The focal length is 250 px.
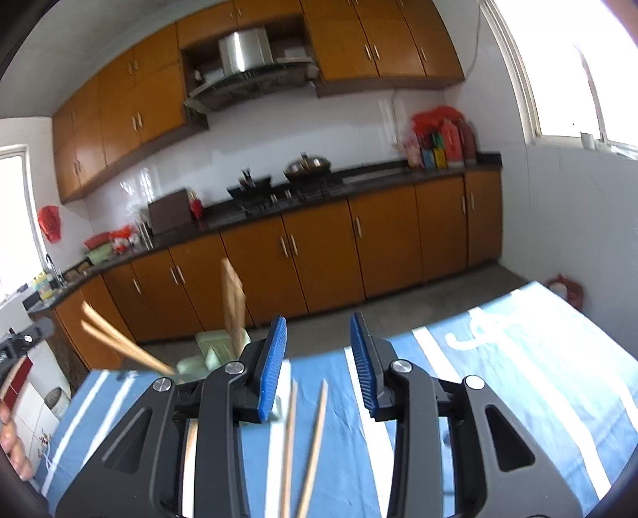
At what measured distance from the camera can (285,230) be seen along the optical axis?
1396 millimetres

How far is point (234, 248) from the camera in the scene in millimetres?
1405

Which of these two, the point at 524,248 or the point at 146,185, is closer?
the point at 524,248

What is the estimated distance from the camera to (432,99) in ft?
5.431

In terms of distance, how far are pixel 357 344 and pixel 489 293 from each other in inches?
67.13

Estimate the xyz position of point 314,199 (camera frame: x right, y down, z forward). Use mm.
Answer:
(-24, -342, 1384)

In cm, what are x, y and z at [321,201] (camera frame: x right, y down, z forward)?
(1.4, -32.0, 135.2)

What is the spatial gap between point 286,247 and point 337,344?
0.635 metres

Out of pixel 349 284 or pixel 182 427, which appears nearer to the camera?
pixel 182 427

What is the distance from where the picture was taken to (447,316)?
1.299 metres

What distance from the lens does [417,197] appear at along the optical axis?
1378mm

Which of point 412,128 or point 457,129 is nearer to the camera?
point 457,129

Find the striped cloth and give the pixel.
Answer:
(538, 359)

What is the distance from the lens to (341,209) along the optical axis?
1.377 meters

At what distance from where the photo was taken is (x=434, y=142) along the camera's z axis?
1.649 m

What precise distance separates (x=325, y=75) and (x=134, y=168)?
71.02 inches

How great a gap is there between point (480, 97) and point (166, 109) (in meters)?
2.246

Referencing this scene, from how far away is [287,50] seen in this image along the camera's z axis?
1.455 m
